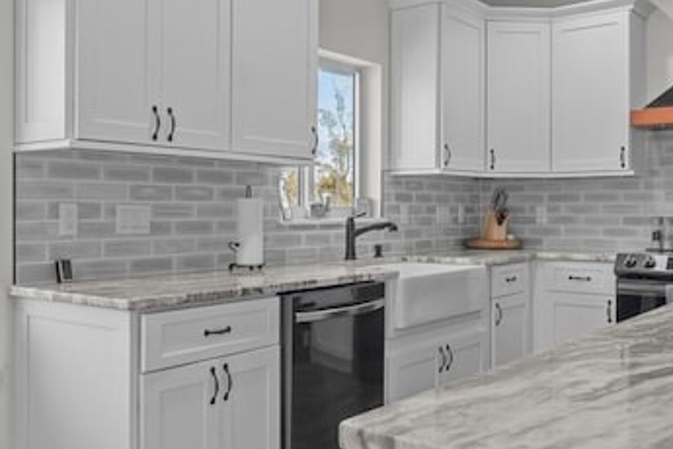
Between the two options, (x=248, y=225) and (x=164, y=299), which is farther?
(x=248, y=225)

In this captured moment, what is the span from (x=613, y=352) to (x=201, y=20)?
2078mm

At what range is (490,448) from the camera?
75 centimetres

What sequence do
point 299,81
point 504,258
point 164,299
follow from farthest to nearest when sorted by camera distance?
point 504,258 → point 299,81 → point 164,299

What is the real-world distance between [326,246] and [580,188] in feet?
6.36

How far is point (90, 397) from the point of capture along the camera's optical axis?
92.7 inches

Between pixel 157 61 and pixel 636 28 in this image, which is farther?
pixel 636 28

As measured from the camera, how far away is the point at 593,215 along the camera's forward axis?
4.96 metres

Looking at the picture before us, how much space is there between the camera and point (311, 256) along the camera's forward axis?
12.8 ft

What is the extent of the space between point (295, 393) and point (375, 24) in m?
2.35

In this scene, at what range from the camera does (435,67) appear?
14.1 feet

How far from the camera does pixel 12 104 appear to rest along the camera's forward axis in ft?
8.50

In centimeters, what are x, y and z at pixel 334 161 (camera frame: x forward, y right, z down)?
(421, -1, -35)

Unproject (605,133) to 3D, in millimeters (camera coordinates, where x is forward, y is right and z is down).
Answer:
(4541, 1571, -530)

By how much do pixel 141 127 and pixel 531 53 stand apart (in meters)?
2.88

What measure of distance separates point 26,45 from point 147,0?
437mm

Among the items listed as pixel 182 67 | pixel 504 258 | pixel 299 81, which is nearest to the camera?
pixel 182 67

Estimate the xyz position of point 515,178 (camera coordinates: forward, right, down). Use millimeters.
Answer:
(5198, 1203, -308)

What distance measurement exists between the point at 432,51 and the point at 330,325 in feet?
6.50

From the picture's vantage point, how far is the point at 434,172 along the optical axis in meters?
4.30

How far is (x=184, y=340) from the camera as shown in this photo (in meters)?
2.39

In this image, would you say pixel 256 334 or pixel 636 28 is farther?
pixel 636 28

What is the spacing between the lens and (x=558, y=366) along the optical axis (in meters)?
1.15
